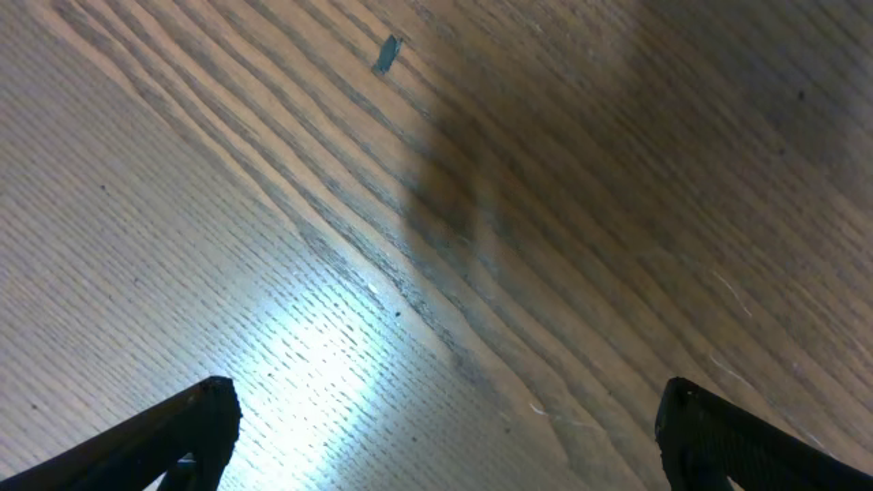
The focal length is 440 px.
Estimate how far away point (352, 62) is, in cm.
16.5
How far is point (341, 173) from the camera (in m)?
0.17
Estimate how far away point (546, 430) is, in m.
0.18
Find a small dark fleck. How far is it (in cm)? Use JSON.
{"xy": [392, 45], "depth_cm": 16.3}
